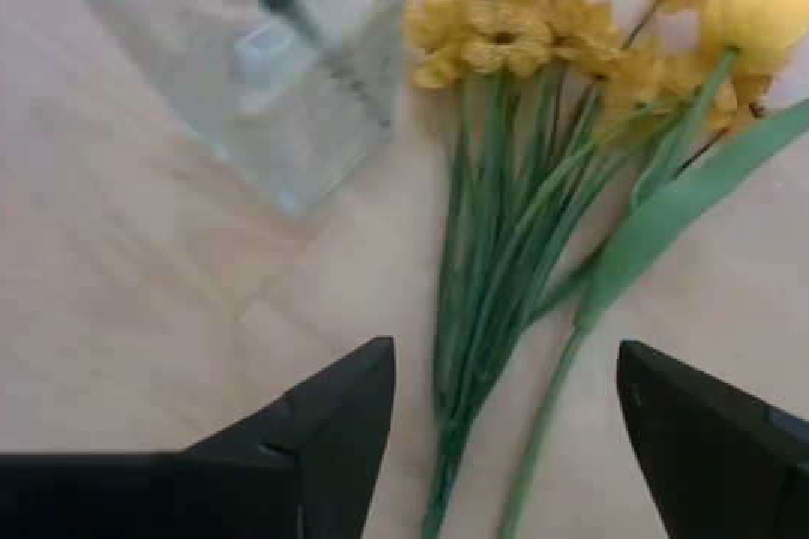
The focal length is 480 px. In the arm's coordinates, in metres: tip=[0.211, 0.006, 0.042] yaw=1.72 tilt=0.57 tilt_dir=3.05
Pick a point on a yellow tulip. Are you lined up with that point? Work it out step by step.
Yellow tulip: pixel (758, 23)
Spot straight below the gripper: (471, 356)
Error right in the picture ≈ 0.101 m
Error up in the picture ≈ 0.117 m
Picture right, in the arm's axes = (cos(yaw), sin(yaw)) = (cos(1.72), sin(1.72)) = (-0.149, 0.989)
Picture up, in the arm's axes = (-sin(yaw), cos(yaw)) = (-0.989, -0.149)
Move = error right × picture right + error up × picture up = 0.101 × (-0.149, 0.989) + 0.117 × (-0.989, -0.149) = (-0.131, 0.082) m
Goal = tip + move = (0.211, 0.006) + (-0.131, 0.082) = (0.080, 0.088) m
Distance to move = √((-0.131)² + 0.082²) = 0.155 m
Lined up (within 0.02 m)? 0.155 ≥ 0.02, so no
